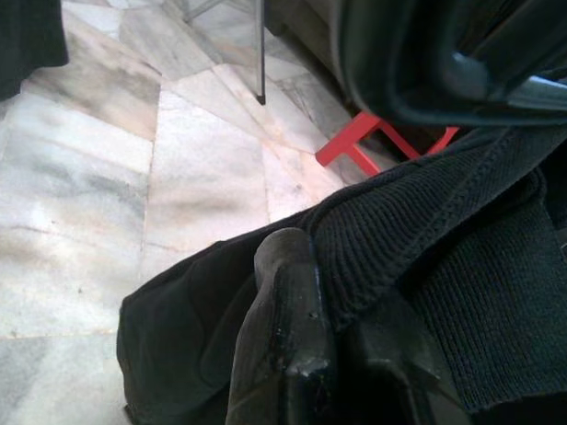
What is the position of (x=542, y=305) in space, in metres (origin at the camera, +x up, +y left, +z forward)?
(-0.021, -0.057, 0.082)

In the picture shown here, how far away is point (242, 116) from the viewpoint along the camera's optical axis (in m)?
1.18

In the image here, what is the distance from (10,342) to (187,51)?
0.97 m

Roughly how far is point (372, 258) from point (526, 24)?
4.8cm

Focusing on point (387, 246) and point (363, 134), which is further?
point (363, 134)

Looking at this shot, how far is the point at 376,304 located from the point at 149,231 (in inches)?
31.34

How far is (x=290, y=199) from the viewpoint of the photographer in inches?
42.83

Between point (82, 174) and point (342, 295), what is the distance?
33.58 inches

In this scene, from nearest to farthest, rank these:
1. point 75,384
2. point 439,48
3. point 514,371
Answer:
point 439,48, point 514,371, point 75,384

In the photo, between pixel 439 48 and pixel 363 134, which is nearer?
pixel 439 48

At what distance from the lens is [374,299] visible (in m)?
0.06

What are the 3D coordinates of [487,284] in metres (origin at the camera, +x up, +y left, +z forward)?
(-0.016, -0.046, 0.085)

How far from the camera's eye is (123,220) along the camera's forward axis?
785 mm

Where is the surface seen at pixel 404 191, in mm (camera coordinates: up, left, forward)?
(4, -26, 80)

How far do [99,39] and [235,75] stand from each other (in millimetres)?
425

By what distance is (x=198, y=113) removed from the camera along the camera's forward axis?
1.08 meters

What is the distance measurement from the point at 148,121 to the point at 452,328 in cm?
99.0

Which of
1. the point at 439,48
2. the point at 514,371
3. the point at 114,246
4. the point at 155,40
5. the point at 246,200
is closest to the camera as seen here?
the point at 439,48

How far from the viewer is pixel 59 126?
32.44 inches

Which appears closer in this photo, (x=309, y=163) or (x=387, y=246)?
(x=387, y=246)

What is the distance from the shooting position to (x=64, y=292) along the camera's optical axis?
653mm

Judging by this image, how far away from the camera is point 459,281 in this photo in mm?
86

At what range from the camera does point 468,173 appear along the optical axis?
0.07m
